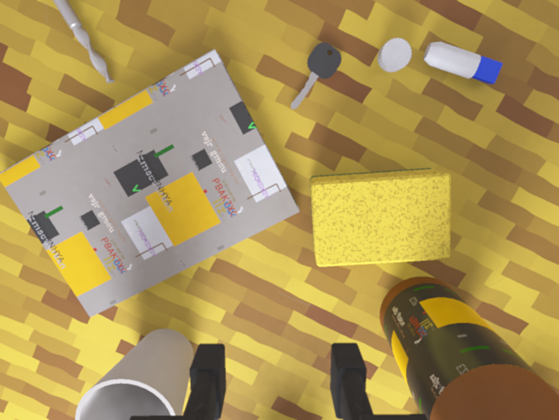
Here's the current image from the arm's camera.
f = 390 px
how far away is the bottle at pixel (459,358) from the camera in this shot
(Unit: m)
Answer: Roughly 0.219 m
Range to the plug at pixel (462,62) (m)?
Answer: Roughly 0.284 m
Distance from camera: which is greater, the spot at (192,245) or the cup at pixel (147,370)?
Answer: The spot at (192,245)
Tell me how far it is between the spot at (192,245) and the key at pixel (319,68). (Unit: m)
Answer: Roughly 0.172 m
